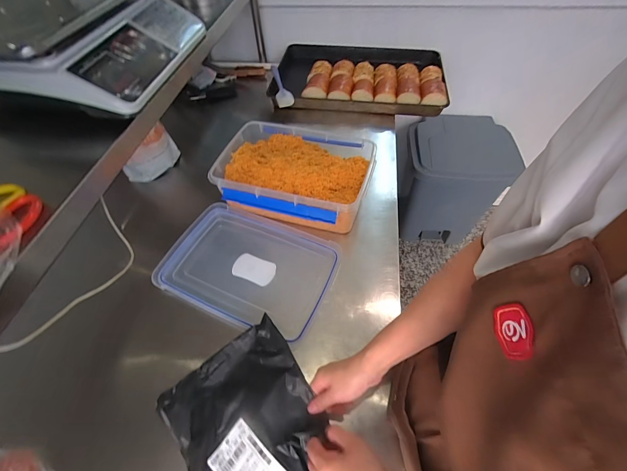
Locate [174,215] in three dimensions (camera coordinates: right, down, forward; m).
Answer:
(-0.472, -0.067, 0.978)

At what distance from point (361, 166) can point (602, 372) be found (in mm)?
591

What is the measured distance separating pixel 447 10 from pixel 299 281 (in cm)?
109.3

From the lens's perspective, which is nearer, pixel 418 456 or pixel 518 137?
pixel 418 456

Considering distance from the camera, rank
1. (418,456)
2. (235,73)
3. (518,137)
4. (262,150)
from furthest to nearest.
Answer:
1. (518,137)
2. (235,73)
3. (262,150)
4. (418,456)

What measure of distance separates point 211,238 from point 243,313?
220 millimetres

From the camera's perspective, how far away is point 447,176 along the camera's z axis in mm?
1197

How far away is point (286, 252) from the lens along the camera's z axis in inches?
26.55

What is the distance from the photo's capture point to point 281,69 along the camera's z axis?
1.305 metres

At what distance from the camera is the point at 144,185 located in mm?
875

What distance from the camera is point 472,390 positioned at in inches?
10.22

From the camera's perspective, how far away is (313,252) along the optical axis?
26.23 inches

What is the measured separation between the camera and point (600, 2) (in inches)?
39.47

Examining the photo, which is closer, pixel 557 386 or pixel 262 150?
pixel 557 386

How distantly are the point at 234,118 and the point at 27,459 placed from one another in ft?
3.872

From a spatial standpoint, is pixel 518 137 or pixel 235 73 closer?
pixel 235 73

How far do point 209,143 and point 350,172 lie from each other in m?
0.923

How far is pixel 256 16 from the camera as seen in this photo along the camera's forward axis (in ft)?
3.696

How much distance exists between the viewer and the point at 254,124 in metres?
0.792

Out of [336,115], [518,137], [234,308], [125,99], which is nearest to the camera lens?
[125,99]

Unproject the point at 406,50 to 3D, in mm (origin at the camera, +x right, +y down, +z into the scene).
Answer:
(381, -758, 1183)

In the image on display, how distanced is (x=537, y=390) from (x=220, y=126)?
1350mm

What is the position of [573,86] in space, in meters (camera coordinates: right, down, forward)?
(1.060, -0.607, 1.177)
